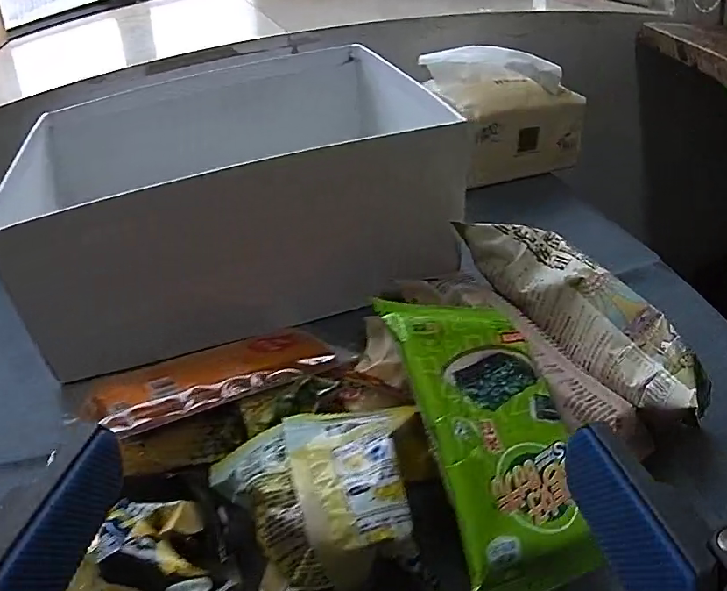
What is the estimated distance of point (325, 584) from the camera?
7.23 inches

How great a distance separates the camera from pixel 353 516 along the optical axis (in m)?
0.187

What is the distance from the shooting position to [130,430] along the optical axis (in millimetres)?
227

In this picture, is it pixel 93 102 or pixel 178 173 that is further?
pixel 178 173

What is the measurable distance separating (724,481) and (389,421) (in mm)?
194

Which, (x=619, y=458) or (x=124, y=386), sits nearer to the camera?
(x=619, y=458)

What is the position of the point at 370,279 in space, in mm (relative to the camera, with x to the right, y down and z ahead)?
(4, -10, 346)

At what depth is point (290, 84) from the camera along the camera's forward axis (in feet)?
1.460

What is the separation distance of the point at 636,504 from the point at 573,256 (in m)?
0.232

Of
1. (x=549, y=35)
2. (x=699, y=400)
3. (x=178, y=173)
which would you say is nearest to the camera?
(x=699, y=400)

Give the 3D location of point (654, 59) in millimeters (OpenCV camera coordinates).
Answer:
(411, -324, 622)

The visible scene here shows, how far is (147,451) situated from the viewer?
25.1 cm

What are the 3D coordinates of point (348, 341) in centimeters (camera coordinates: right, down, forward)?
(-1.0, 2.9, 33.7)

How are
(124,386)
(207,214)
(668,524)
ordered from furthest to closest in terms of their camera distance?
(207,214) > (124,386) > (668,524)

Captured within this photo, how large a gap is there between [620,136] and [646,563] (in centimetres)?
73.8

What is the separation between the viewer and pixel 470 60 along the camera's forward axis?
16.68 inches

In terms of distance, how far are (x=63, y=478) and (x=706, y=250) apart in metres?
1.170

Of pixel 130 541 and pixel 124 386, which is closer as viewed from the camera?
pixel 130 541

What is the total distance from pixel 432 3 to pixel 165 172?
1.191ft

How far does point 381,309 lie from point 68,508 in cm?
17.8

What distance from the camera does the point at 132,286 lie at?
0.288 m

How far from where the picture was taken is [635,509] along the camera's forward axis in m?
0.082

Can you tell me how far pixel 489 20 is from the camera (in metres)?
0.523
